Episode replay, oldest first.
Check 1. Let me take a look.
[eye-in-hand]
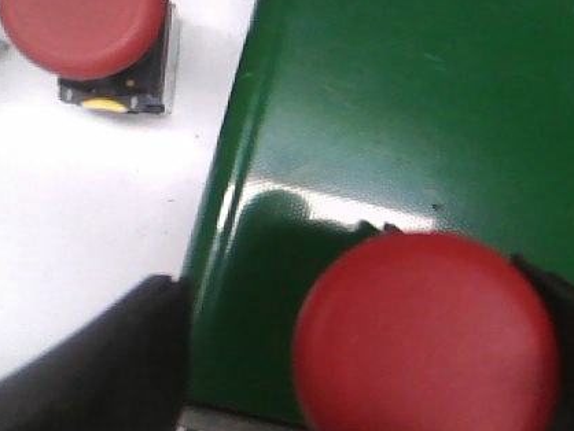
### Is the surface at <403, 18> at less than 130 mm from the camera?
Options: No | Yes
No

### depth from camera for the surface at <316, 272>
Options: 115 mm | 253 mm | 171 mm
171 mm

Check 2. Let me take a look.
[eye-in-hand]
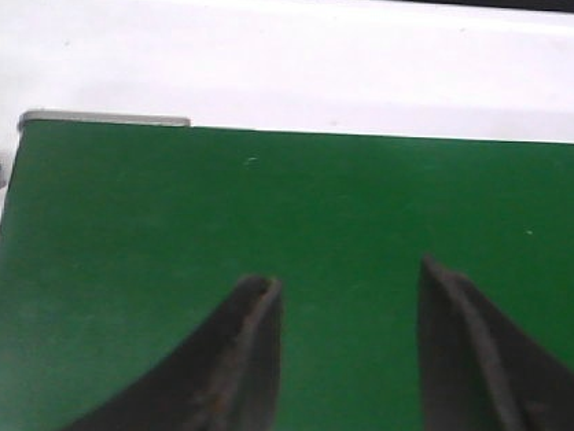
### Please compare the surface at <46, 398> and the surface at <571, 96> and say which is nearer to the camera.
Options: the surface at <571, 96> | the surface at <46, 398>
the surface at <46, 398>

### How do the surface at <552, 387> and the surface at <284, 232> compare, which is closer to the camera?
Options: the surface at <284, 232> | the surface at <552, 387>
the surface at <552, 387>

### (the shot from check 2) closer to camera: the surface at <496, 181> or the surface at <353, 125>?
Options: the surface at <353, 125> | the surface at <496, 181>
the surface at <496, 181>

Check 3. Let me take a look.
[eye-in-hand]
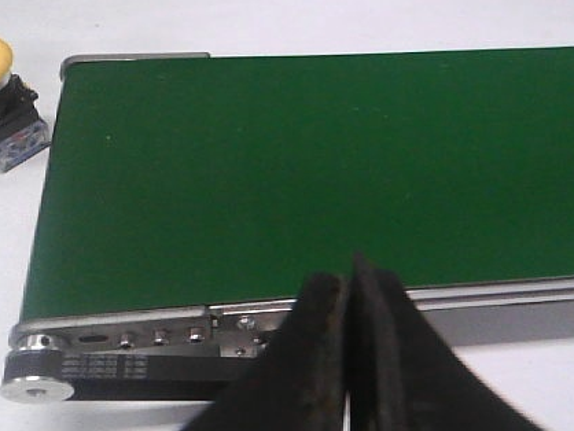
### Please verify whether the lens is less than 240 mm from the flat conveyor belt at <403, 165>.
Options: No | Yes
No

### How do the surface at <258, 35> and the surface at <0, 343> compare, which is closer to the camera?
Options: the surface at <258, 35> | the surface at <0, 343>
the surface at <0, 343>

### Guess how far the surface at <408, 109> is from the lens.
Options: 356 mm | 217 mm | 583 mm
356 mm

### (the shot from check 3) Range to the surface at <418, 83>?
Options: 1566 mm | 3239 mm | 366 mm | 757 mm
366 mm

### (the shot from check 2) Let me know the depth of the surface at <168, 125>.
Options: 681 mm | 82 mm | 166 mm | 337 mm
337 mm

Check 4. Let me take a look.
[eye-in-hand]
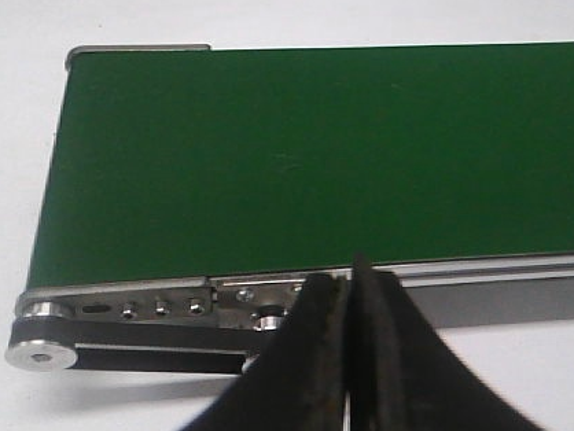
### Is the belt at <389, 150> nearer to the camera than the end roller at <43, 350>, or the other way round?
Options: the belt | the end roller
the end roller

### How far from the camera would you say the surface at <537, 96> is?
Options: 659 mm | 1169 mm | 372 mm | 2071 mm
372 mm

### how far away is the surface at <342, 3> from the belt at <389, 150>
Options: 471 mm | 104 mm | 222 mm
222 mm

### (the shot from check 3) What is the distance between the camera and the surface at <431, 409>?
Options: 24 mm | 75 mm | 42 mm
75 mm

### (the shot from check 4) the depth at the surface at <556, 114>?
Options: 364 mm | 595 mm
364 mm

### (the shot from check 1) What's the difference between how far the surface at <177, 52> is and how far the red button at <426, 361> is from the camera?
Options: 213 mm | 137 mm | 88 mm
137 mm

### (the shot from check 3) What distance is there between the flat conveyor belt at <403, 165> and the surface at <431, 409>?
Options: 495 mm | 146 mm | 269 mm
269 mm

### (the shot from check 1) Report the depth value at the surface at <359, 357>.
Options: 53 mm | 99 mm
99 mm

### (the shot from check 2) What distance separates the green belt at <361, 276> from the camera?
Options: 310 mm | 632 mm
310 mm

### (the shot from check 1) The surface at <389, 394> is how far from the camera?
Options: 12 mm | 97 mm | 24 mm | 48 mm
97 mm

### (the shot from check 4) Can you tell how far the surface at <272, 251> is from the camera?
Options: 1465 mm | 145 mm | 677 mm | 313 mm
313 mm

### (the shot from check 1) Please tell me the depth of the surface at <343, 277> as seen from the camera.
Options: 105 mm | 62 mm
105 mm

